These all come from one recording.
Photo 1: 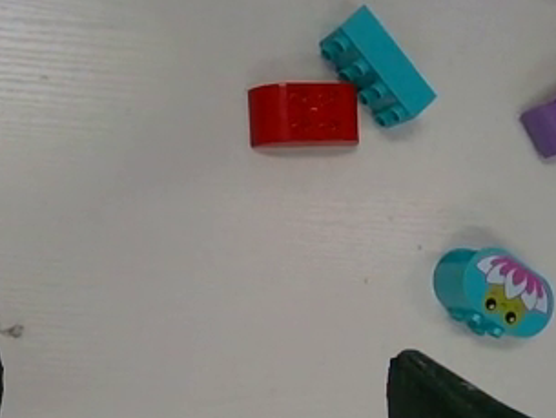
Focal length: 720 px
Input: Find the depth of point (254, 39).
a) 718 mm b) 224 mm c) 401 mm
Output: c
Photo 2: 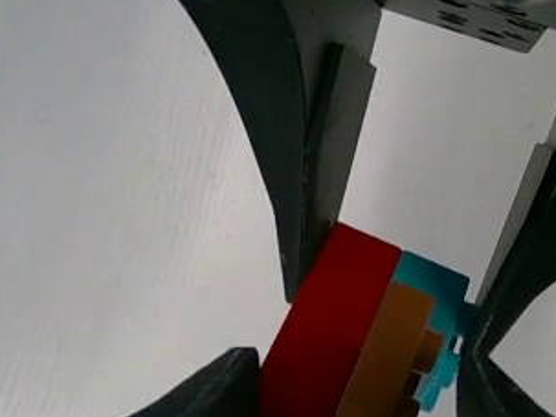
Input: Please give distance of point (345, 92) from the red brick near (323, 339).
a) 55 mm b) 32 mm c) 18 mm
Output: a
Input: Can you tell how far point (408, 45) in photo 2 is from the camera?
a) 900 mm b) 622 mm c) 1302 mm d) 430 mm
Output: d
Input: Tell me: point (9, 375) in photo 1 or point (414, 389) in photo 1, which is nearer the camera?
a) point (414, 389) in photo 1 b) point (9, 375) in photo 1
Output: a
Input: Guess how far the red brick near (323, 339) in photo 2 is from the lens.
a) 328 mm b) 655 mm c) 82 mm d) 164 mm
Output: d
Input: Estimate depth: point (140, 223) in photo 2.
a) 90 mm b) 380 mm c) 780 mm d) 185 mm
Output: b
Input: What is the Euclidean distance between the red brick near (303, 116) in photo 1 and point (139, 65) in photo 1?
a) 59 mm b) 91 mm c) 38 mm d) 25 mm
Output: b
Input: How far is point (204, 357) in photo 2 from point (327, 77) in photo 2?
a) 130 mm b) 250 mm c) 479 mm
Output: b
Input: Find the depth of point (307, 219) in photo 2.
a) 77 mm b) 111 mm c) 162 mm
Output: c
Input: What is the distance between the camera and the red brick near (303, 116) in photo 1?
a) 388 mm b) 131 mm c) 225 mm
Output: a
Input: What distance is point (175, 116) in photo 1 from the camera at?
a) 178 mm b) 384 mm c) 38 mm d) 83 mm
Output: b
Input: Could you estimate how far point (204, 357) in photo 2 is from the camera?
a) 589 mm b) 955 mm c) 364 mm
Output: c
